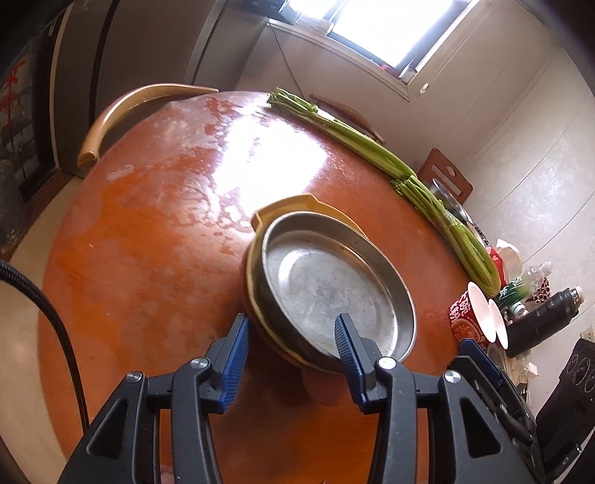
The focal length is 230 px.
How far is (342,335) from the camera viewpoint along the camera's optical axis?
0.105 m

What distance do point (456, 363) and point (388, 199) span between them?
1.239ft

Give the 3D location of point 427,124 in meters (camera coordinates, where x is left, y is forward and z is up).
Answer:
(-0.824, 1.058, 0.843)

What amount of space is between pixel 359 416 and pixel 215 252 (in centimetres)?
17.9

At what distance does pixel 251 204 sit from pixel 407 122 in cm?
136.7

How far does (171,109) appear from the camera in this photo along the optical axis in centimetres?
26.0

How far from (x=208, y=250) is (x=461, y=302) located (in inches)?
13.94

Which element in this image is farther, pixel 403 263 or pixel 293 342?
pixel 403 263

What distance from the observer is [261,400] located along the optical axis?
12.9cm

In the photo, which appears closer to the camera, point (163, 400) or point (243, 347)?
point (163, 400)

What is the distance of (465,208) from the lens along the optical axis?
44.69 inches

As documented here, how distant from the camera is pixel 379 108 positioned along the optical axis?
3.446 ft

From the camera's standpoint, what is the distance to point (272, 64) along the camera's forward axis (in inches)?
35.60

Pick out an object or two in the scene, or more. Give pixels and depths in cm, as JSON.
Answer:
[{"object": "yellow dish", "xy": [294, 203], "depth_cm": 18.2}]

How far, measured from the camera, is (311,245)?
0.605 feet

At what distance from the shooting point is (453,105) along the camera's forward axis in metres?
0.907

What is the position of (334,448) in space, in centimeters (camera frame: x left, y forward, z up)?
(-2.9, 12.6, -14.1)

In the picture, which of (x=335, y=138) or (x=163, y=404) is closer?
(x=163, y=404)
